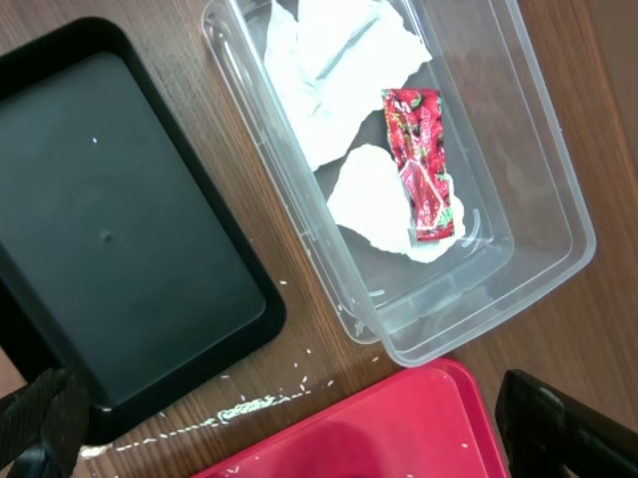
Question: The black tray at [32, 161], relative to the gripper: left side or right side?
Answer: It's left for the black tray.

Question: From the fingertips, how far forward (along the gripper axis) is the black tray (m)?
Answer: Approx. 0.250 m.

